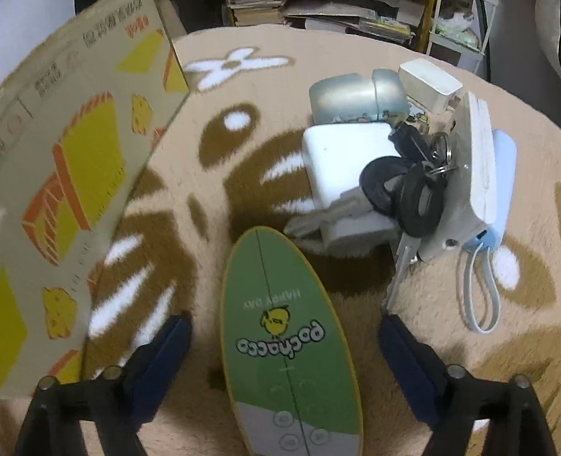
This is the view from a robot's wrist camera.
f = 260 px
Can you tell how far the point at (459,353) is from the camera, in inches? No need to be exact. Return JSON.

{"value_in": 4}

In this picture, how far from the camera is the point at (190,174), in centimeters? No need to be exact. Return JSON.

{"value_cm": 15}

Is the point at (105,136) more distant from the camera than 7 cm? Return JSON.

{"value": true}

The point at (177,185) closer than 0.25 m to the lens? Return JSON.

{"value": true}

